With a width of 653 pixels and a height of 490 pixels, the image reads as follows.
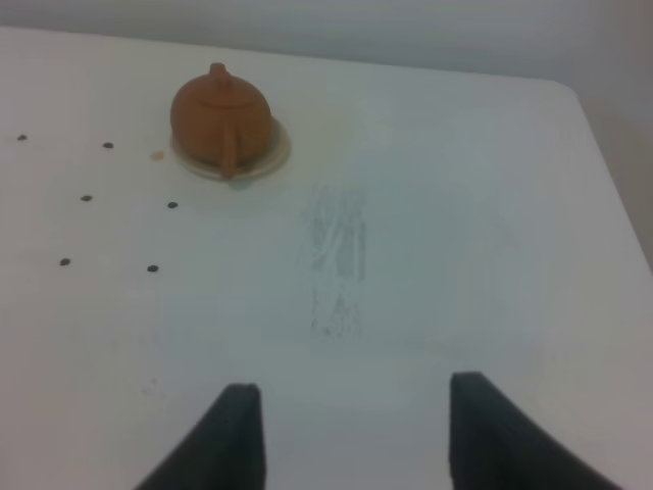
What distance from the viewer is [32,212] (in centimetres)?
49.4

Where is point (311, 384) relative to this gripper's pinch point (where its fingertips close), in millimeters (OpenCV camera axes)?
(-13, 60, 285)

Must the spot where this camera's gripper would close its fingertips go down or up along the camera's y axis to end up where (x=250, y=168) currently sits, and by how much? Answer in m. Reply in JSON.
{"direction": "up", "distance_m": 0.099}

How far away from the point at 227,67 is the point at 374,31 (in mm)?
192

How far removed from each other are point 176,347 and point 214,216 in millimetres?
132

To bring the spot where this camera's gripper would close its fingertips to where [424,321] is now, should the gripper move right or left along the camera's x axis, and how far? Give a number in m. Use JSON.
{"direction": "right", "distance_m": 0.068}

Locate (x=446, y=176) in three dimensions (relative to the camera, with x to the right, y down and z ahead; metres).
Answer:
(0.110, -0.066, 0.579)

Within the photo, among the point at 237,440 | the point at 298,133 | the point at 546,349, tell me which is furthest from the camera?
the point at 298,133

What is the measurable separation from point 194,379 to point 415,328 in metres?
0.16

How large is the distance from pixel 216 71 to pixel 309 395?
0.31m

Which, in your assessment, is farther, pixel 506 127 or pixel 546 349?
pixel 506 127

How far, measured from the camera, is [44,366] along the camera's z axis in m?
0.40

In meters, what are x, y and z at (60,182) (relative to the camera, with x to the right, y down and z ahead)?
(-0.223, -0.054, 0.523)

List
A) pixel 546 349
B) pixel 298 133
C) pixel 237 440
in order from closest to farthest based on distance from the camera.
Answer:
pixel 237 440 → pixel 546 349 → pixel 298 133

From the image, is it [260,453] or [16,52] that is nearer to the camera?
[260,453]

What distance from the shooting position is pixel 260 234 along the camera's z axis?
0.50 m

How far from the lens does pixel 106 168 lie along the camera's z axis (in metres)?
0.54

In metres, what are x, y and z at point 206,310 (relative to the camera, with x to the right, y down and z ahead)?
(-0.086, 0.046, 0.440)

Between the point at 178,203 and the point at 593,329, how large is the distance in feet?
1.11

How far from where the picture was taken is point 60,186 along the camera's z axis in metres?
0.52

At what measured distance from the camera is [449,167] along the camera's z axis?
58.9 centimetres

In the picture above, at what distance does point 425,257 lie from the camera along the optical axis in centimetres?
49.8

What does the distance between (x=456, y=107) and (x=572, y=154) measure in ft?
0.43

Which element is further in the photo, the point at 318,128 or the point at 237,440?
the point at 318,128

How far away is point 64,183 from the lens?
523mm

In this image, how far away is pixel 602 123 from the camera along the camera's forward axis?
32.14 inches

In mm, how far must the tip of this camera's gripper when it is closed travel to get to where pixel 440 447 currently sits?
284
